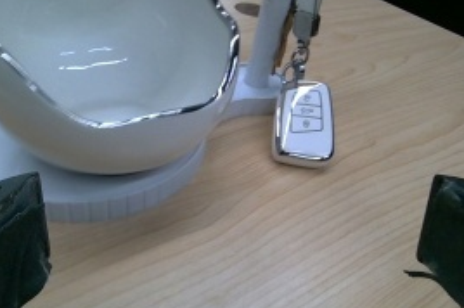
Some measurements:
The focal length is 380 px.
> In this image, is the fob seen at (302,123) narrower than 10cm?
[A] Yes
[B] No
A
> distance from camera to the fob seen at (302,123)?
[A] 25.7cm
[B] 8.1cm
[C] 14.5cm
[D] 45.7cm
A
